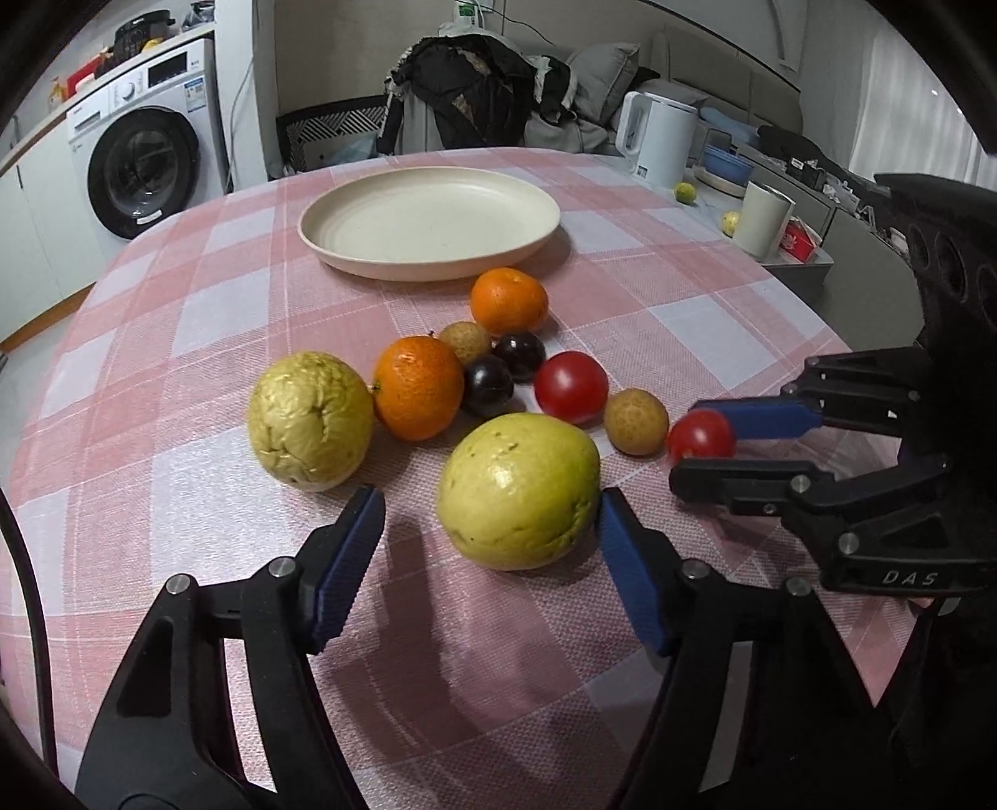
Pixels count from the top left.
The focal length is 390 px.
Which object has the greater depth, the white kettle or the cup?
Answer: The white kettle
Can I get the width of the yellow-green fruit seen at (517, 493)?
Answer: 0.046 m
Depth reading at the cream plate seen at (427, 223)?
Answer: 0.284 m
